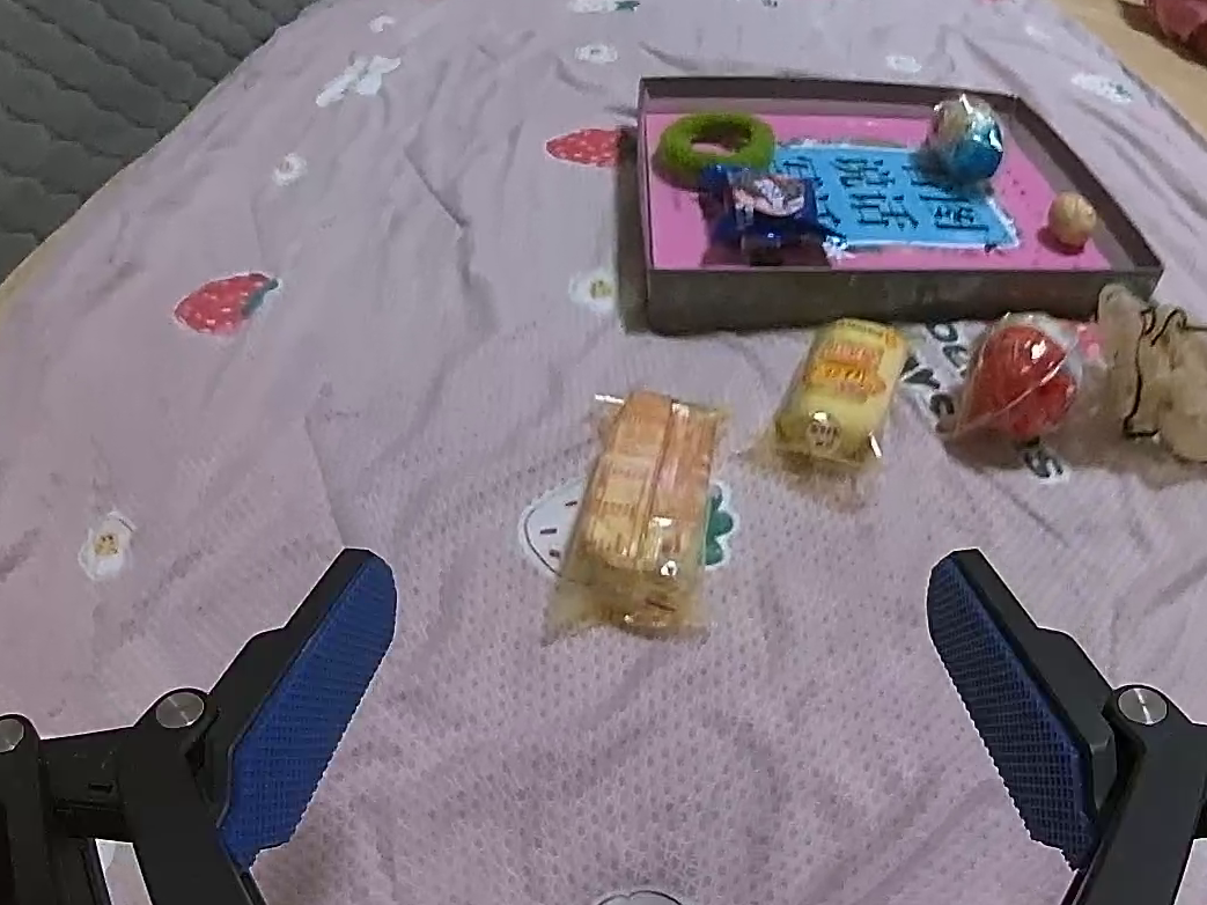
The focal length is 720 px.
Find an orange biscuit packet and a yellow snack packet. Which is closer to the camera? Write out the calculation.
Orange biscuit packet: pixel (642, 512), depth ≈ 23.6 cm
Yellow snack packet: pixel (839, 388), depth ≈ 28.2 cm
Comparison: 23.6 < 28.2
Closer: orange biscuit packet
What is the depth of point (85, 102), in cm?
45.2
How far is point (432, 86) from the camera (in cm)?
53.8
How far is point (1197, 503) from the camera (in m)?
0.250
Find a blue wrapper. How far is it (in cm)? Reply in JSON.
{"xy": [770, 211], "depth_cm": 37.2}
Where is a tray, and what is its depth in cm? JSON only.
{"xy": [893, 304], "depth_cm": 34.9}
